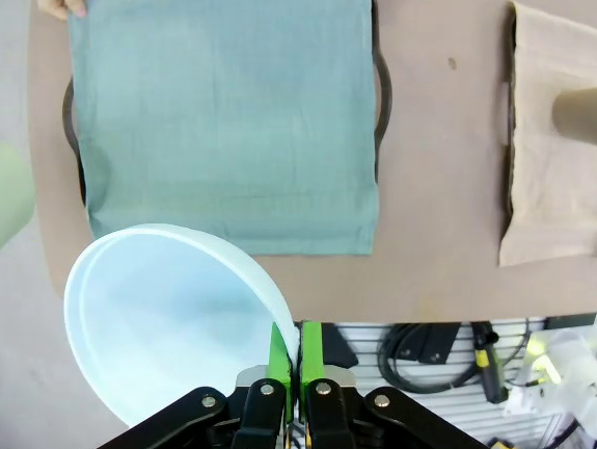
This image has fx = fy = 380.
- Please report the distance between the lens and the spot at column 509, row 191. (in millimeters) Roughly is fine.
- 441 mm
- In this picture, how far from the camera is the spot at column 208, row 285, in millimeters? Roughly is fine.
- 154 mm
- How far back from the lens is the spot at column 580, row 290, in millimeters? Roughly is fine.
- 492 mm
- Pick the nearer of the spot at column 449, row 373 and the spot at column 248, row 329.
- the spot at column 248, row 329
